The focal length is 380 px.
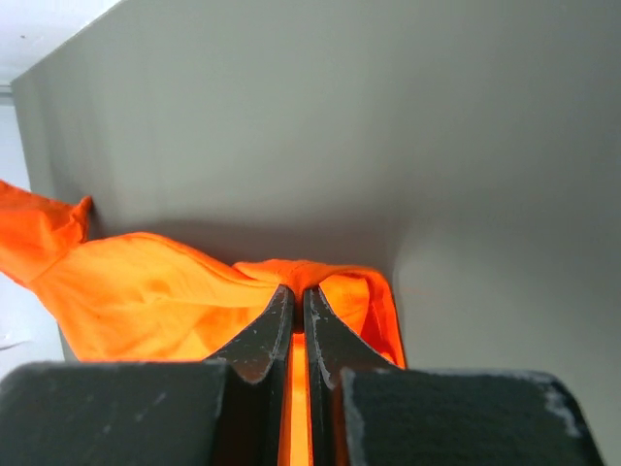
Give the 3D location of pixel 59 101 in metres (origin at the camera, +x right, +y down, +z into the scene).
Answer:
(-0.319, -0.172, 0.479)

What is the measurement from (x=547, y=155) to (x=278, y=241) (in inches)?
5.99

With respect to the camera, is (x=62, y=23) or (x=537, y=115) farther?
(x=62, y=23)

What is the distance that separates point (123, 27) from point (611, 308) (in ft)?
1.286

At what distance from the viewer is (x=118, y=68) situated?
349 mm

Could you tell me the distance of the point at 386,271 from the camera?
0.189 m

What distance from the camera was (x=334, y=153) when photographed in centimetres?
19.8

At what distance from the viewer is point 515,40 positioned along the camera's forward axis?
134 mm

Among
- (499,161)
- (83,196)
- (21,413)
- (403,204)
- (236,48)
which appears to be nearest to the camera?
(21,413)

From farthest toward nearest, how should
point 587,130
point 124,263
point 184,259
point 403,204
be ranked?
point 124,263
point 184,259
point 403,204
point 587,130

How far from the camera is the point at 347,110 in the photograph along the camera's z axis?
0.617ft

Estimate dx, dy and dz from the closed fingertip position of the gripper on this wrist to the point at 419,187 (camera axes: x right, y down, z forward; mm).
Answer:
(52, -42, 20)

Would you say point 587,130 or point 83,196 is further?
point 83,196

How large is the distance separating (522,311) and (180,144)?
26.0 centimetres

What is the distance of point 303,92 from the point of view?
0.205 m

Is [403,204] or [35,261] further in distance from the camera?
[35,261]

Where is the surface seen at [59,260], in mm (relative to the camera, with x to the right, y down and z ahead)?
(-274, 27, 412)

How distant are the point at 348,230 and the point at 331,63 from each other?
0.085 meters

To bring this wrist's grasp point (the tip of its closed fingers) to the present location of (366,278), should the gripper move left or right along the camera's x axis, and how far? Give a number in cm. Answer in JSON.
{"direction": "right", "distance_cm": 3.2}

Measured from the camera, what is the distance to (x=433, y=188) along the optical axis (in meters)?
0.165

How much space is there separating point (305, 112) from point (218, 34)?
0.092m

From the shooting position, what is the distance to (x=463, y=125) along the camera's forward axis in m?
0.152

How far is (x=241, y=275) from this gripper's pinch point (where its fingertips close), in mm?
117

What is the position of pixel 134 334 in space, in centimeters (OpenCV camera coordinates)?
(-16.9, 9.4, 36.3)

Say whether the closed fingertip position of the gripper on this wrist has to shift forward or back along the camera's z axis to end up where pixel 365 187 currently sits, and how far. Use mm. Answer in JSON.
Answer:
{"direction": "forward", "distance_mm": 40}

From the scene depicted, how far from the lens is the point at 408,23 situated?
0.159 m

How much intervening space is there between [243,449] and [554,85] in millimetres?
147
